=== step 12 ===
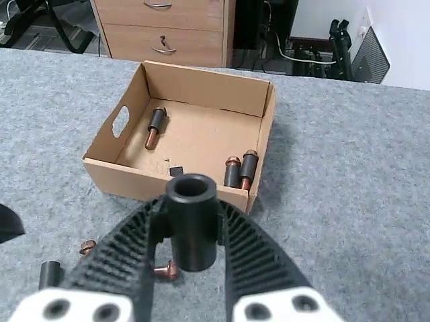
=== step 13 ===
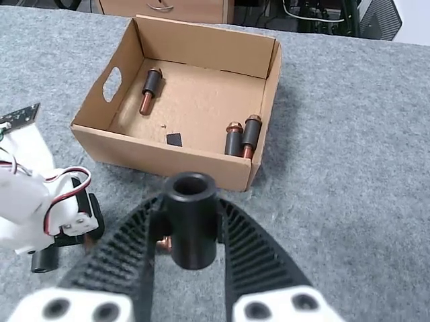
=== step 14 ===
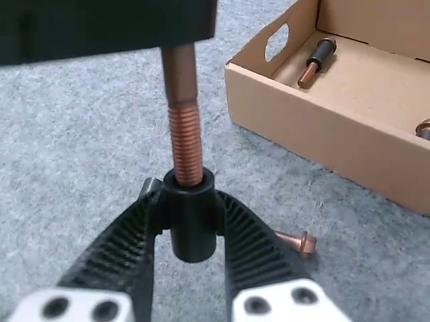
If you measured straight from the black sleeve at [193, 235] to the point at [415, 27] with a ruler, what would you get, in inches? 12.2 inches
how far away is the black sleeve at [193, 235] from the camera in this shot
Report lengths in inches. 4.9 inches
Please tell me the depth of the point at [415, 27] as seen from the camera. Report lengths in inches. 11.6 inches
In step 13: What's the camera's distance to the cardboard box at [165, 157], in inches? 12.0 inches
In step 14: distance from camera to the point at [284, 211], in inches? 9.3 inches
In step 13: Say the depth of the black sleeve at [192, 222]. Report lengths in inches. 4.6 inches
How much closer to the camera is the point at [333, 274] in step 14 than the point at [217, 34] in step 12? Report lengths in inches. 37.1 inches
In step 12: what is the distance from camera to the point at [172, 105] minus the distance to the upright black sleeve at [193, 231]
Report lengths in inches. 13.7 inches
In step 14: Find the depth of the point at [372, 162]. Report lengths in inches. 8.3 inches
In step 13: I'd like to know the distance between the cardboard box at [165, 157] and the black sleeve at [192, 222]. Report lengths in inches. 7.6 inches
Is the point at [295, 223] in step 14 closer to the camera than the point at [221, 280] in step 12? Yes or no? yes
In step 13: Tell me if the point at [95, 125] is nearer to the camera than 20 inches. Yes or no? yes
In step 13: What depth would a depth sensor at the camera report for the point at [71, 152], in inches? 14.5 inches
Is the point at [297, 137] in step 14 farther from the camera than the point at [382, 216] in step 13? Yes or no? no
